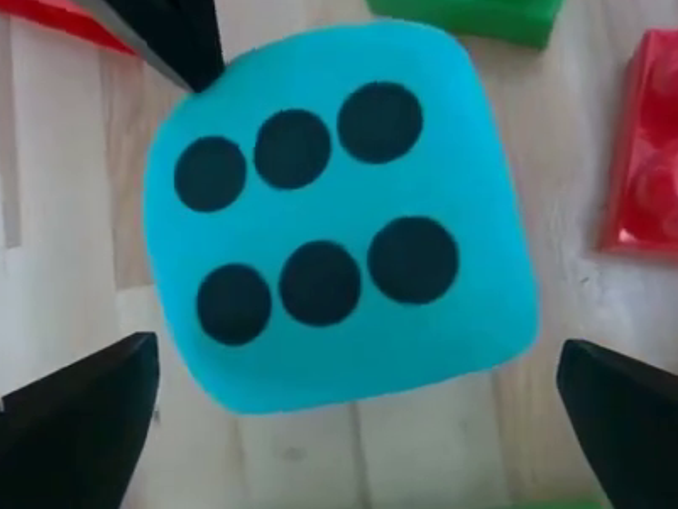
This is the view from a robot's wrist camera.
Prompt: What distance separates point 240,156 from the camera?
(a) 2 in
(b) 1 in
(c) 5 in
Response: (c) 5 in

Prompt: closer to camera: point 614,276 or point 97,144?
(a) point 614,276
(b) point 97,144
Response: (a) point 614,276

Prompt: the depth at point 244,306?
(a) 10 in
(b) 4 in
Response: (b) 4 in

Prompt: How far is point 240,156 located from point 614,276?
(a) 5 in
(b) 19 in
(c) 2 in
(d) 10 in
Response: (a) 5 in

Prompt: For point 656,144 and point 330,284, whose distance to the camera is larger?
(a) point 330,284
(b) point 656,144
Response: (b) point 656,144

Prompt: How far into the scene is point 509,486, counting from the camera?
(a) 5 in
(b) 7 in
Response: (b) 7 in

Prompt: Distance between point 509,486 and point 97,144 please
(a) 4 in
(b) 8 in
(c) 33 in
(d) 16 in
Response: (b) 8 in

